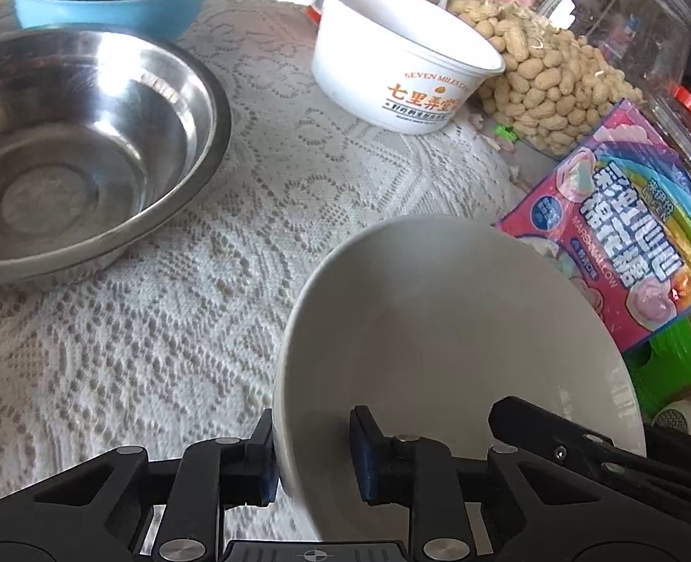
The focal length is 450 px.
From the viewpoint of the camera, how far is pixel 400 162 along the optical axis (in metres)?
0.297

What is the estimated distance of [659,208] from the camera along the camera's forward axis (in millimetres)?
203

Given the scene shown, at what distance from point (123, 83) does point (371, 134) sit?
0.176m

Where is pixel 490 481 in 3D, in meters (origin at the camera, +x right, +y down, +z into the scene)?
(0.033, 0.044, 0.088)

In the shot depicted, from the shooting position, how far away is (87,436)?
0.448 feet

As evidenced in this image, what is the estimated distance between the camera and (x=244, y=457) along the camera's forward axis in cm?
9.6

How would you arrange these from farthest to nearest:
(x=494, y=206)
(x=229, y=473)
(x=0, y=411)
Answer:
1. (x=494, y=206)
2. (x=0, y=411)
3. (x=229, y=473)

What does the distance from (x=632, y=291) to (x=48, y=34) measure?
1.140 feet

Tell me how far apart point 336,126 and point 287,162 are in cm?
6.5

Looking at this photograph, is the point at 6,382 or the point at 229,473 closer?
the point at 229,473

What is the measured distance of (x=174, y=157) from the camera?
19.6 centimetres

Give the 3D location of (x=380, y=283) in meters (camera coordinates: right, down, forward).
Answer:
(0.013, 0.001, 0.169)

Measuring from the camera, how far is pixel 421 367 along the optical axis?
0.602ft

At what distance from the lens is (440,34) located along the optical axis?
340 millimetres

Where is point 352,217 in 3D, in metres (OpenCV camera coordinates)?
(0.004, -0.036, 0.253)

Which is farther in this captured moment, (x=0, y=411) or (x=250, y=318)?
(x=250, y=318)

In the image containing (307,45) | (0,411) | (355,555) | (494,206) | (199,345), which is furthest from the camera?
(307,45)

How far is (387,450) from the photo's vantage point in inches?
4.23

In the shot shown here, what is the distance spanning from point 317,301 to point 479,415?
9.5 cm

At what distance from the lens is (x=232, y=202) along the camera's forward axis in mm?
225

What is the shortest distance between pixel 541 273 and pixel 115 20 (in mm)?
254

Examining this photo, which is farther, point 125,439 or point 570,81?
point 570,81

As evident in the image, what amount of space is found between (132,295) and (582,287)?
0.240 metres
